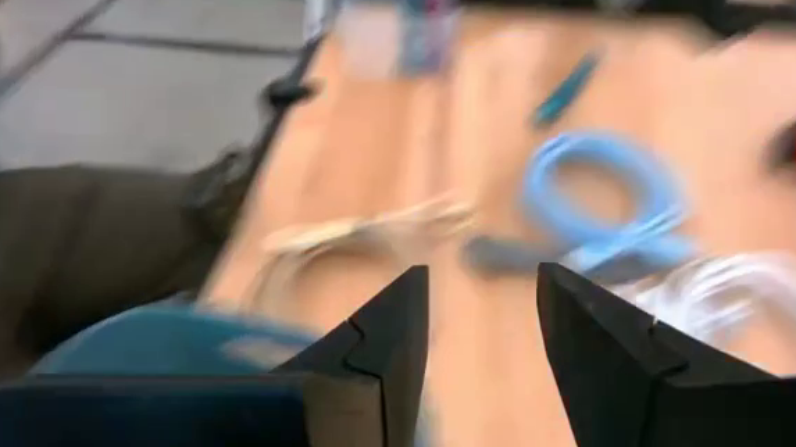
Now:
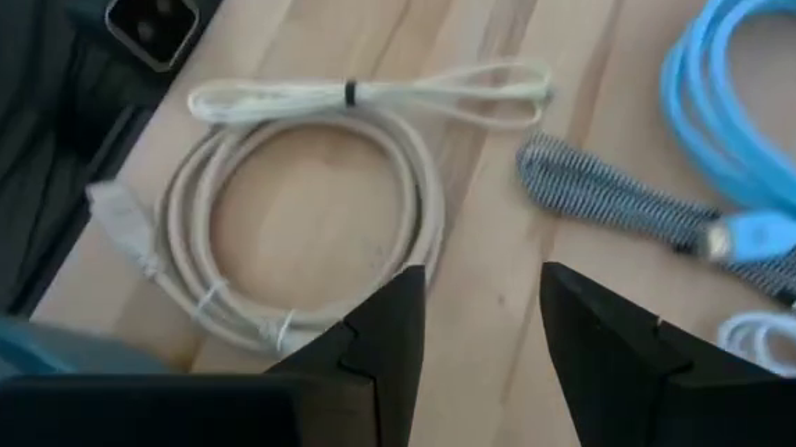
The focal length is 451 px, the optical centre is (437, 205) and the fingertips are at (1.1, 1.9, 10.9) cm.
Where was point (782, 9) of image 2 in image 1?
[583, 149]
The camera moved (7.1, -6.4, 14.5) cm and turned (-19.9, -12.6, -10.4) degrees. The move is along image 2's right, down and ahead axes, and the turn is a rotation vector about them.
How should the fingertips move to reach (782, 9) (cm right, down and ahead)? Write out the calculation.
In image 1: (583, 149)
Lens distortion: small, but the point shifts too little to triangulate reliably
Estimated depth ≈ 22.4 cm
Right of the camera ≈ 17.4 cm
Down from the camera ≈ -9.9 cm
Offset = (right, down, depth) − fingertips = (17.4, -9.9, 22.4) − (1.1, 1.9, 10.9) = (16.3, -11.8, 11.5) cm
Would the fingertips close on that exact spot? no
